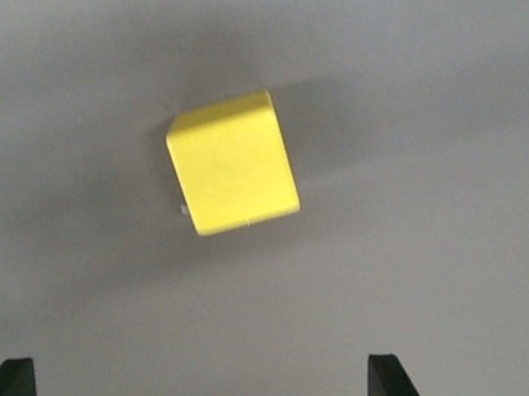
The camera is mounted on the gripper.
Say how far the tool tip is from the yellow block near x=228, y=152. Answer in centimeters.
The gap is 11.2 centimeters.

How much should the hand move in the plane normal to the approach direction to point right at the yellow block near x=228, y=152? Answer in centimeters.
Move the gripper 0.6 centimeters right and 5.3 centimeters up.

